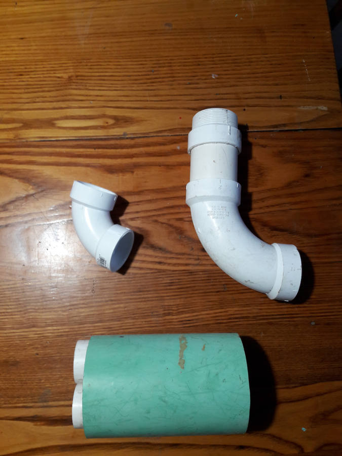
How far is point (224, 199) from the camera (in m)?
0.439
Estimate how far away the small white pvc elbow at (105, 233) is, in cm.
46.9
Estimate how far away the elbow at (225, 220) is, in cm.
47.4
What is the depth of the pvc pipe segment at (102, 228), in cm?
46.9
